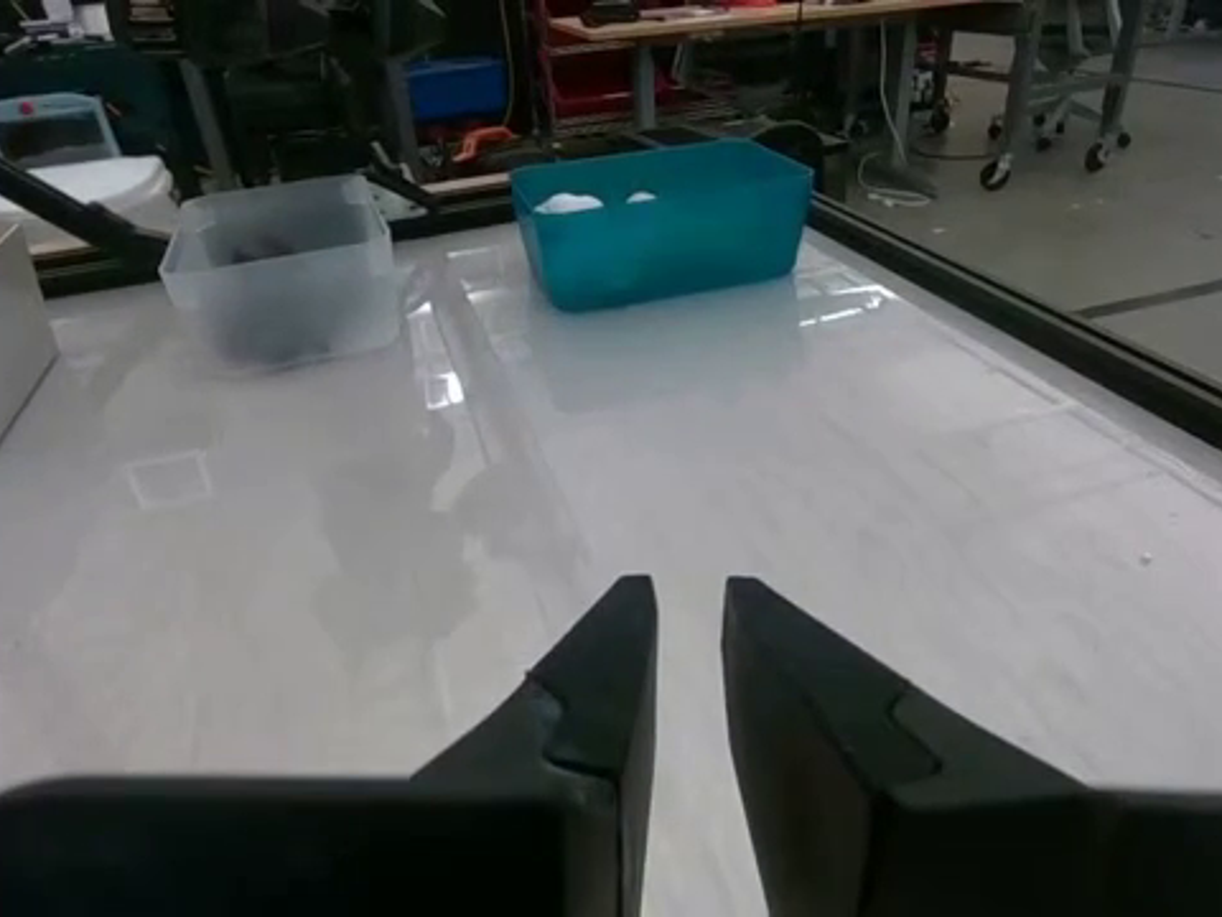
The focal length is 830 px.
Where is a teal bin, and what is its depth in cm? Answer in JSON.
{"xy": [701, 240], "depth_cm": 51.9}
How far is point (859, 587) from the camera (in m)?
0.298
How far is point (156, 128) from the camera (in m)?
2.102
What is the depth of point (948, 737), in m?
0.064
